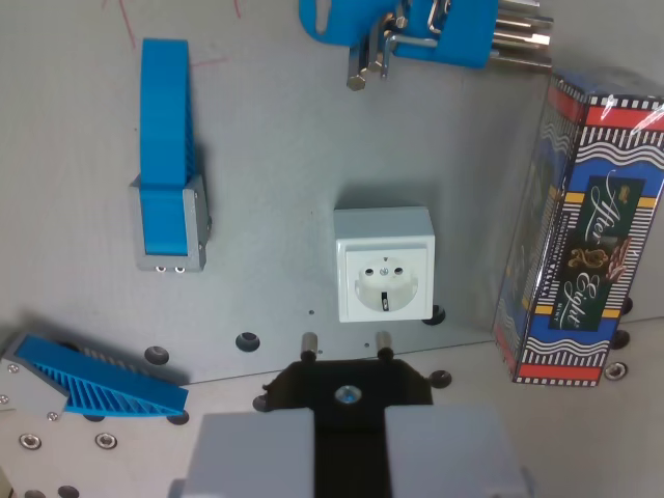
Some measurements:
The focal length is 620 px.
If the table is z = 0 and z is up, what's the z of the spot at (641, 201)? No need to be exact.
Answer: Around 6 cm.
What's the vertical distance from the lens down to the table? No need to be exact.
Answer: Around 39 cm.
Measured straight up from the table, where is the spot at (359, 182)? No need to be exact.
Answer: Around 0 cm.
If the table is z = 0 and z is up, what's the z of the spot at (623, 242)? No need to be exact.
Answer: Around 6 cm.
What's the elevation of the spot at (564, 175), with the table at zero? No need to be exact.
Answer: Around 6 cm.
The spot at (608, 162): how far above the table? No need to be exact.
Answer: Around 6 cm.
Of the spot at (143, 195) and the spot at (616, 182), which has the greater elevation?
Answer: The spot at (616, 182).
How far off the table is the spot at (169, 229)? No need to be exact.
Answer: Around 4 cm.
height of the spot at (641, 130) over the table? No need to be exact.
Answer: Around 6 cm.
